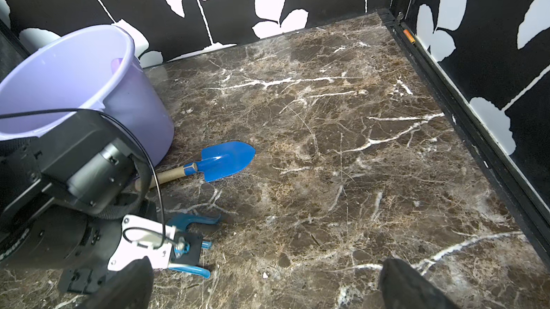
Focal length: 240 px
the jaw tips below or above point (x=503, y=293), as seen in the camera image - Above
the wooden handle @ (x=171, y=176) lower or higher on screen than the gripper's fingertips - Higher
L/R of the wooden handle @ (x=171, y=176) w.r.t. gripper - Left
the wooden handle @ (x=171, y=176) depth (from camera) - 40 centimetres
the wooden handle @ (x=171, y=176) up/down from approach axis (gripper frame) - 15 centimetres down
